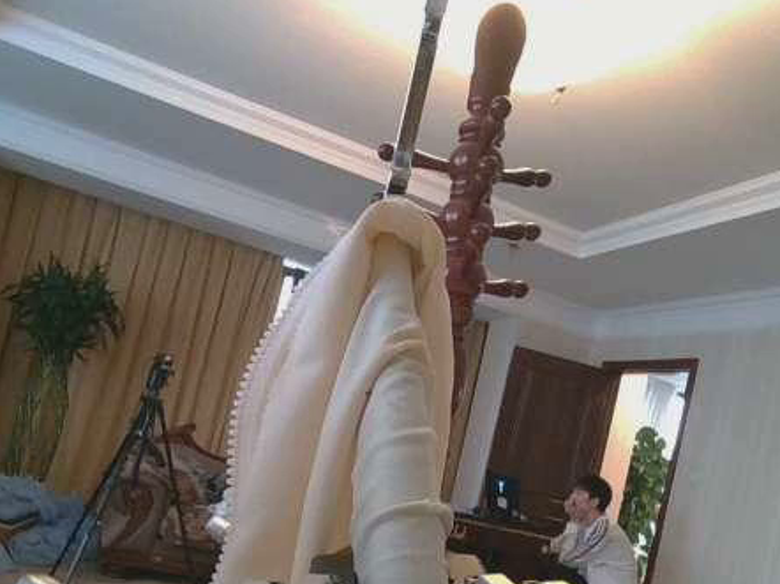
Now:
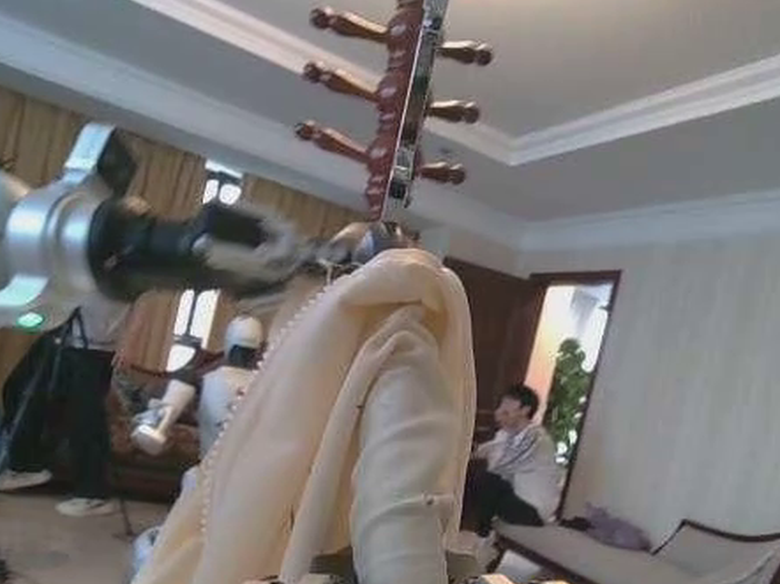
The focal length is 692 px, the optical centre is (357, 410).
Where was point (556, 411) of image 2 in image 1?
[635, 502]
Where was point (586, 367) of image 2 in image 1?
[666, 456]
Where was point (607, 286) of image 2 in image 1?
[684, 374]
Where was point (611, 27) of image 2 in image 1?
[674, 128]
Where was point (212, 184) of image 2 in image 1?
[288, 280]
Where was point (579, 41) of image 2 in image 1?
[643, 142]
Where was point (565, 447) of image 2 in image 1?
[645, 539]
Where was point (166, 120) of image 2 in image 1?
[247, 225]
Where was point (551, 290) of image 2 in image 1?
[625, 378]
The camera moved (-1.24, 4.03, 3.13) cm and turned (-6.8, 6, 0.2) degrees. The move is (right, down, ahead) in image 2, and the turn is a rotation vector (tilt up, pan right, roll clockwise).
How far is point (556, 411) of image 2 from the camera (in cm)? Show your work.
In image 1: (635, 502)
Lens distortion: small
Without the rotation = (635, 502) rotated by (6.8, -6, -0.2) degrees = (552, 417)
Shift in y = 417 - 411 = 6 px, too small to triangulate
Depth by eye ≈ 483.5 cm
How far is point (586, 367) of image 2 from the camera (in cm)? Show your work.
In image 1: (666, 456)
Lens distortion: small
Without the rotation = (666, 456) rotated by (6.8, -6, -0.2) degrees = (582, 373)
Shift in y = 373 - 367 = 6 px, too small to triangulate
Depth by eye ≈ 464.2 cm
